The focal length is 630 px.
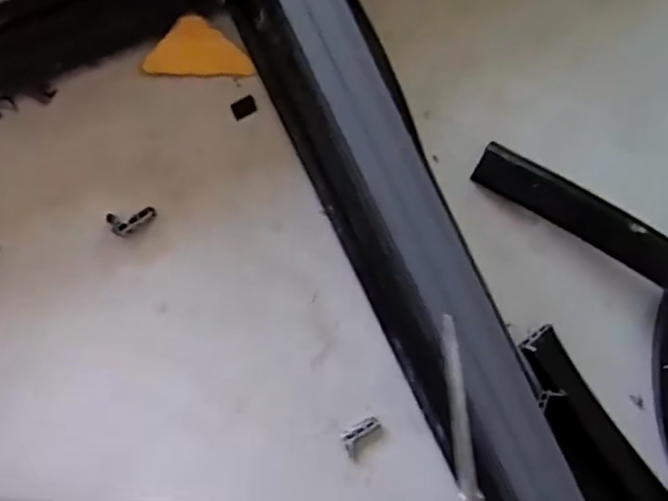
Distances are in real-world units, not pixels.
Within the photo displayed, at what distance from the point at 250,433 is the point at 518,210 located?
24.4cm

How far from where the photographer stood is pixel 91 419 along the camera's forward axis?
1.353 feet

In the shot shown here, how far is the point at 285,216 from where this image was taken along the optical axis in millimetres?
434

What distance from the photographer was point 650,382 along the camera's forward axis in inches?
17.69

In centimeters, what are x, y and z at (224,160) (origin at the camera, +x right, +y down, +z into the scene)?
(-7.5, -6.2, 43.6)

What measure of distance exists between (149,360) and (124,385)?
0.88 inches

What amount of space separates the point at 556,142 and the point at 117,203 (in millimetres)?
323

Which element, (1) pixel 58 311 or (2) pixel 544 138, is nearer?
(1) pixel 58 311

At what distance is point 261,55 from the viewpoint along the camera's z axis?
0.431 metres

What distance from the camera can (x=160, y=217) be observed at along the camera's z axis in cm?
42.6

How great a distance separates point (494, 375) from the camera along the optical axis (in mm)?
380

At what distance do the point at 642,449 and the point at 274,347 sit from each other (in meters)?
0.281

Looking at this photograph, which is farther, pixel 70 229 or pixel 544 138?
pixel 544 138

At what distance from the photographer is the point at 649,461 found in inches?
17.83

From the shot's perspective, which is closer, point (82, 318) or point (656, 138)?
point (82, 318)

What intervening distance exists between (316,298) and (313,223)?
5.2 centimetres

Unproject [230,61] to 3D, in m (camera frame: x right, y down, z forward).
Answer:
(-0.071, -0.131, 0.436)

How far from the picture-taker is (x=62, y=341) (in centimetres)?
41.5

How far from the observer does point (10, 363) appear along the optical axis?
1.348 feet

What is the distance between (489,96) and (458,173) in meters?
0.065

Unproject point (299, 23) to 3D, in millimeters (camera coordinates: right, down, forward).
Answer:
(-20, -135, 375)
